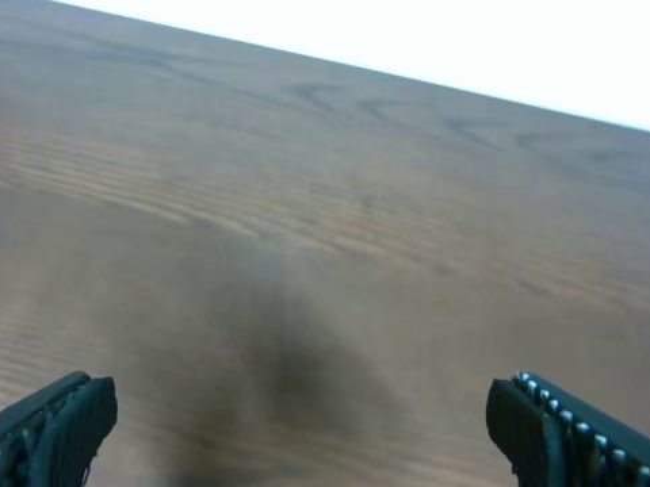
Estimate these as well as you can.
3D dist the surface at x=188, y=153 to the surface at x=318, y=104 - 7.2 inches
the surface at x=73, y=177/the surface at x=318, y=104 closer to camera - the surface at x=73, y=177
the surface at x=188, y=153 compared to the surface at x=527, y=161, nearer - the surface at x=188, y=153
